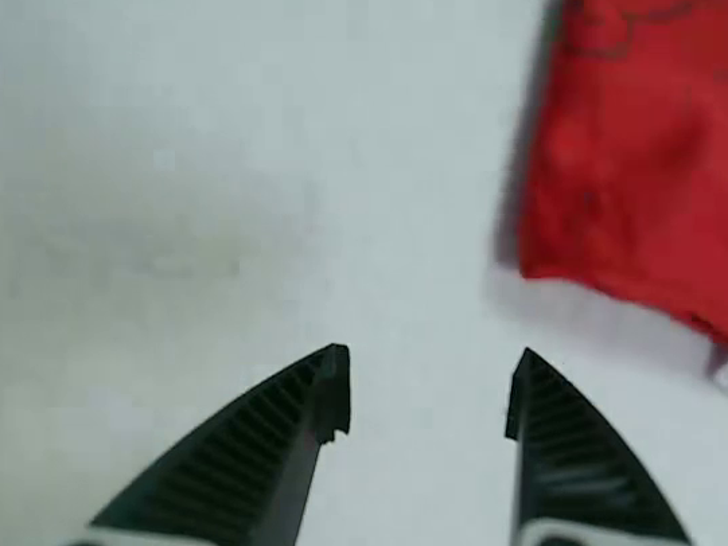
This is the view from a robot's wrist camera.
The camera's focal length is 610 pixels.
**Could you estimate how far the surface at (357, 383) is from the camera in centimetres?**
21.0 centimetres

**Report the depth value at the surface at (127, 335). I need it in centimetres.**
20.5 centimetres

**camera to the surface at (616, 311) distance pls
I need it in centimetres.**
22.1 centimetres

**Let me check the distance from the surface at (238, 88) to the surface at (357, 383). I need it in centimetres.**
11.3 centimetres

